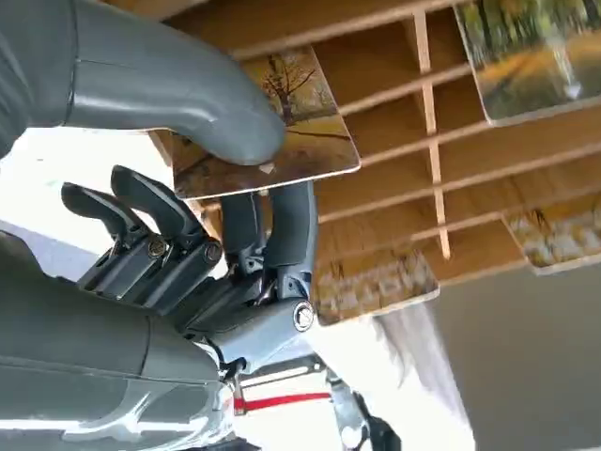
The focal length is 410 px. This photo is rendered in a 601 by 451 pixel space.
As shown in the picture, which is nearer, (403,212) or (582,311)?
(403,212)

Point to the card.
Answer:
(312, 147)

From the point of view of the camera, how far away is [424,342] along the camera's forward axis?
2.102 feet

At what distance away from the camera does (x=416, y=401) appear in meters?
0.62

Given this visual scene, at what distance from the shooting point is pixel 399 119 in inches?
6.69

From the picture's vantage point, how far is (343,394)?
1765mm

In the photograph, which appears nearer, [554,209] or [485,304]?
[554,209]

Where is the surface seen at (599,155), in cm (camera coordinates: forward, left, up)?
(18.9, -13.4, 3.1)

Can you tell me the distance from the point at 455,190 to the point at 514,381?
0.19 meters

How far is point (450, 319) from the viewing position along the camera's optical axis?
352mm

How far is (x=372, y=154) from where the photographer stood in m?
0.17

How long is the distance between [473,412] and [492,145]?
0.22m

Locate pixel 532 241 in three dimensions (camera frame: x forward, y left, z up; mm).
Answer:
(177, -98, -7)

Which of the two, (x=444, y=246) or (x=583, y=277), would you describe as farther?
(x=583, y=277)

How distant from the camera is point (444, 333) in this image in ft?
1.14

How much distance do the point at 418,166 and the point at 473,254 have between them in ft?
0.20

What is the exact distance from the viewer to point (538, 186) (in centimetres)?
19.1
